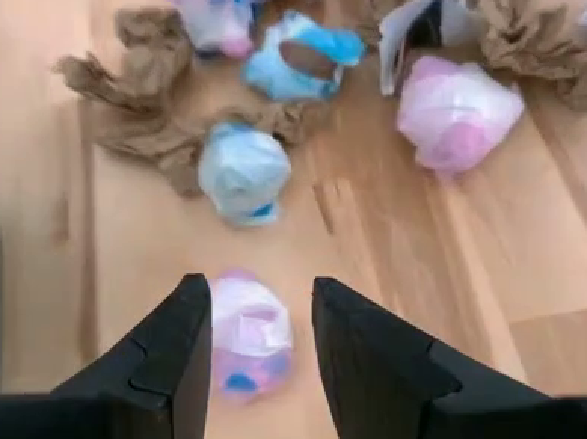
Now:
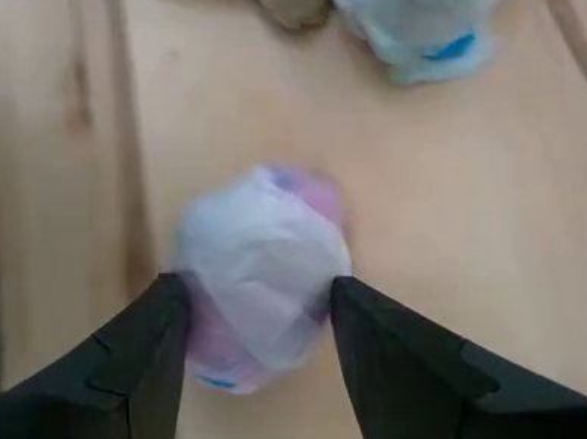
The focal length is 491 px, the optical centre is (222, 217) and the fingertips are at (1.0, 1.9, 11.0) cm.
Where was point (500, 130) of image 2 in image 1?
[285, 254]
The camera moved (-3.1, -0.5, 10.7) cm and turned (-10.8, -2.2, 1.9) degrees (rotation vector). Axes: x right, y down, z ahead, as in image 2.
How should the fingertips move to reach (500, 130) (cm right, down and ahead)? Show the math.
In image 1: (285, 254)
Lens distortion: small
Without the rotation = (285, 254) rotated by (10.8, 2.2, -1.9) degrees = (304, 159)
Parallax in x = 304 - 500 = -196 px
Pixels from centre = 304 - 222 = 82 px
Depth = (focal length · move right - pixels from centre · move ahead) / parallax = (491 · (-3.1) - 82 · 10.7) / (-196) = (-1522.1 - 877.4) / (-196) = -2399.5 / (-196) = 12.2 cm
Right of the camera = (x - centre x) · depth / focal length = (500 - 222) · 12.2 / 491 = 6.9 cm
Down from the camera = (y - centre y) · depth / focal length = (130 - 217) · 12.2 / 491 = -2.2 cm
From the fingertips = (right, down, depth) - fingertips = (6.9, -2.2, 12.2) - (1.0, 1.9, 11.0) = (5.9, -4.1, 1.2) cm
Between the fingers? no
